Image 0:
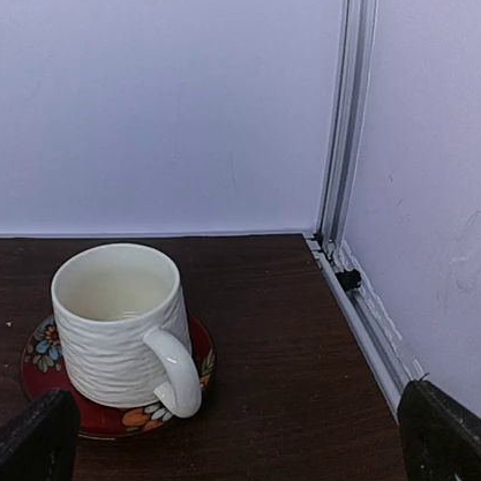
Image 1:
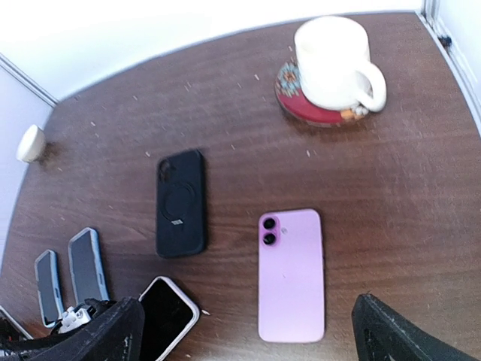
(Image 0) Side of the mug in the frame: left.
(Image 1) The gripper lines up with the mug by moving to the right.
